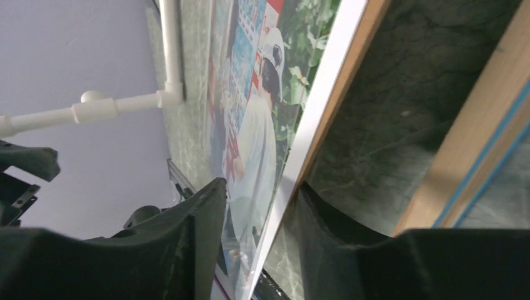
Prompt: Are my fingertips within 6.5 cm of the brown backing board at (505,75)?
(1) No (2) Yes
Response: 1

